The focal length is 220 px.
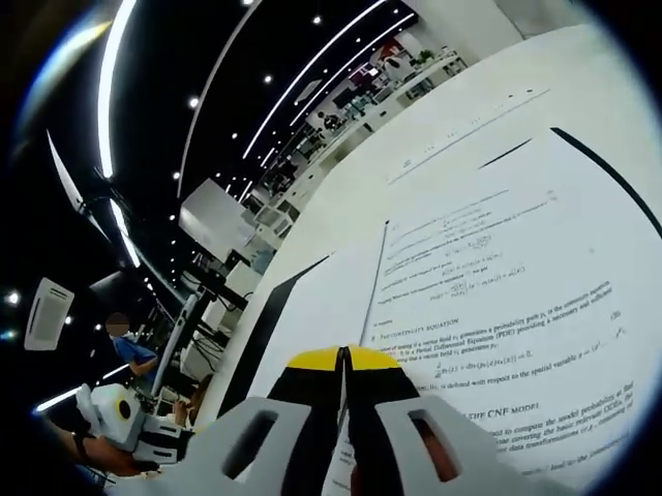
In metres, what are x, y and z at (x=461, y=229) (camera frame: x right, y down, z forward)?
(0.081, -0.015, 0.128)

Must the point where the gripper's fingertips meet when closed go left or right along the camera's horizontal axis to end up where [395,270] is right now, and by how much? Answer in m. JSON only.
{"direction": "right", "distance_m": 0.038}

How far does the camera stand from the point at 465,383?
0.067m

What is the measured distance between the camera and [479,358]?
7.0 cm

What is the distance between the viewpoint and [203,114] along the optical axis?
8.509 ft

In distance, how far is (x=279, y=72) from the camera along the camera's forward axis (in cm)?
322.3

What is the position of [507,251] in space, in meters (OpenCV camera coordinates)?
(0.087, -0.001, 0.089)

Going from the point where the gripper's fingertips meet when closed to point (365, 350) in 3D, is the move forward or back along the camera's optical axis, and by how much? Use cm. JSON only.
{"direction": "back", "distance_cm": 2.0}

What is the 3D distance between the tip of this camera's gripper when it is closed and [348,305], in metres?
0.057

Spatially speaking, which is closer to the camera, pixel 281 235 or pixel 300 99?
pixel 281 235

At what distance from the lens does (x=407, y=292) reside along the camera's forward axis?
5.28 inches

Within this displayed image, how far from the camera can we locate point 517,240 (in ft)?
0.284

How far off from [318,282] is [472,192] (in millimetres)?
194

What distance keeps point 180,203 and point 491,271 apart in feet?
17.623

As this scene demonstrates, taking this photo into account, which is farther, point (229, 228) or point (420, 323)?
point (229, 228)

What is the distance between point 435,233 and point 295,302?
0.666ft

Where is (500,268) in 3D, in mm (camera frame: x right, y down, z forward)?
(81, 8, 88)

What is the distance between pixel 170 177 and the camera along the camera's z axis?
2.984 meters

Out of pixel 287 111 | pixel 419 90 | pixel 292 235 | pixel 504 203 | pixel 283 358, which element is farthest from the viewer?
pixel 287 111

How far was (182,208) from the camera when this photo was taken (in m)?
3.644

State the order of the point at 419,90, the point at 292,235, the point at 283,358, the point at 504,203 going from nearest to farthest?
the point at 504,203, the point at 283,358, the point at 292,235, the point at 419,90

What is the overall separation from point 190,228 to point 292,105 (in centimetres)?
405.9

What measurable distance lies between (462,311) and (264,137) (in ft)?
19.896

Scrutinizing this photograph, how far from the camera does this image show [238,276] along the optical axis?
1.821 m

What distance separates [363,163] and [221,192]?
4740 mm

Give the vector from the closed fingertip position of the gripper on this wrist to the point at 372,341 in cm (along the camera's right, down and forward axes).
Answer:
(1.7, -0.6, 0.4)

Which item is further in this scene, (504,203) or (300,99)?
(300,99)
